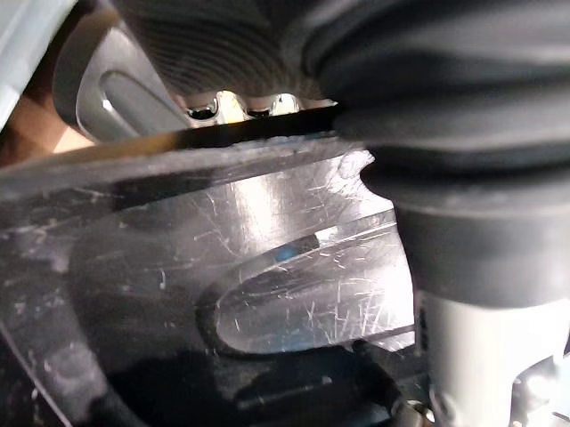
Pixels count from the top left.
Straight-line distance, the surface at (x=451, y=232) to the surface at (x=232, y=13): 8 centimetres.
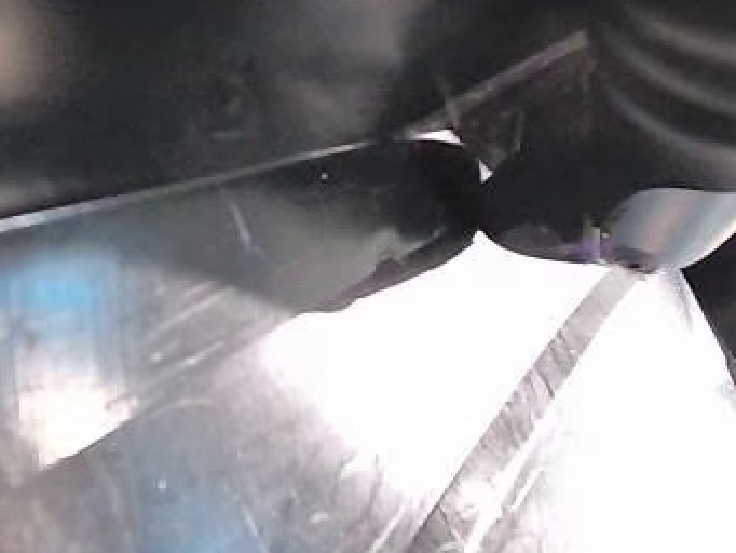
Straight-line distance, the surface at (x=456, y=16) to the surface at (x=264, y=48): 3 centimetres.
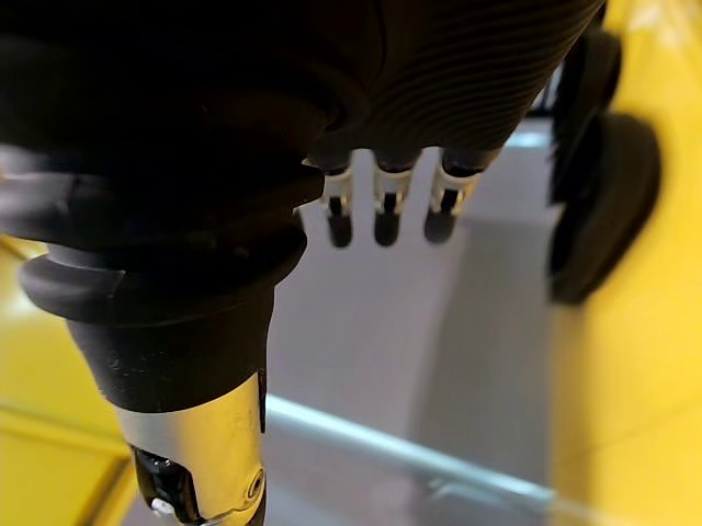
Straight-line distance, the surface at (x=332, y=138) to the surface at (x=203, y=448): 8 centimetres.
